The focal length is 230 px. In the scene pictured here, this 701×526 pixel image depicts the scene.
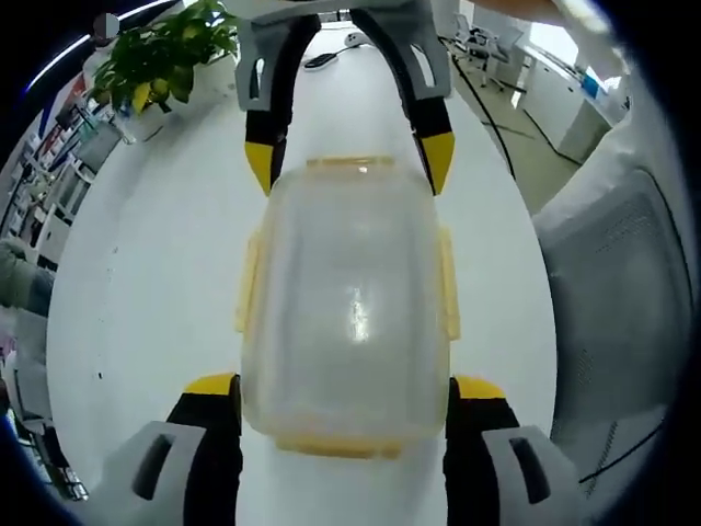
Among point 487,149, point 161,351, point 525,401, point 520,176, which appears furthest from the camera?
point 520,176

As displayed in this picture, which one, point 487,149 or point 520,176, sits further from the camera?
point 520,176

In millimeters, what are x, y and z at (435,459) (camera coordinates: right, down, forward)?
(72, 155, 133)

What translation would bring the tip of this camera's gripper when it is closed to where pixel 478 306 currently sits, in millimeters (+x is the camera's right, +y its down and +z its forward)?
(116, -20, 53)

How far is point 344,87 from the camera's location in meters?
0.33

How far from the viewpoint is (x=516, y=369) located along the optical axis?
15.2 cm

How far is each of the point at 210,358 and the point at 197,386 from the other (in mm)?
122

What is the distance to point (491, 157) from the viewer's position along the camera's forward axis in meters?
0.24

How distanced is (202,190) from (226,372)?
23.5cm

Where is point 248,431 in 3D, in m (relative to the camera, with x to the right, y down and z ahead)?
(-0.086, 0.139, 0.152)

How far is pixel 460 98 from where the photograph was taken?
0.995 ft

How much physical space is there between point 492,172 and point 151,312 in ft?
1.48

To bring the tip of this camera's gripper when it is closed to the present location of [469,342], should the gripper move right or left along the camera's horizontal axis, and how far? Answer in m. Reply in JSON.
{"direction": "right", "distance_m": 0.104}

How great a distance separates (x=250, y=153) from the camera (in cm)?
12.3

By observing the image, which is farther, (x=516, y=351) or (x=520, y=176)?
(x=520, y=176)

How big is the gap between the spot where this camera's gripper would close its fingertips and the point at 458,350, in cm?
10.3

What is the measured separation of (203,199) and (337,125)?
0.681 ft

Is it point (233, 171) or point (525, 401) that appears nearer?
point (525, 401)

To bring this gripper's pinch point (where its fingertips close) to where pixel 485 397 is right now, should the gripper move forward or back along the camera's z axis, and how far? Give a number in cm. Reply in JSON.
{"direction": "back", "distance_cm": 5.0}

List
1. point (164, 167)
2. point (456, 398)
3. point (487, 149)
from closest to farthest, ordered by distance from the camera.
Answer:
point (456, 398), point (487, 149), point (164, 167)

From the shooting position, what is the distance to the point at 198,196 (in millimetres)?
253

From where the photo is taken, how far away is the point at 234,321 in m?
0.19

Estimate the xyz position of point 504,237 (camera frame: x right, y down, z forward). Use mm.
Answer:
(162, -35, 198)

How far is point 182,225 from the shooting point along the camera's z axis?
0.782 feet

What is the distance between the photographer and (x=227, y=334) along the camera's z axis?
185 millimetres

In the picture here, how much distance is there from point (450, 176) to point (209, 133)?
411 millimetres

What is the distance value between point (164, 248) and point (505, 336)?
39.0cm
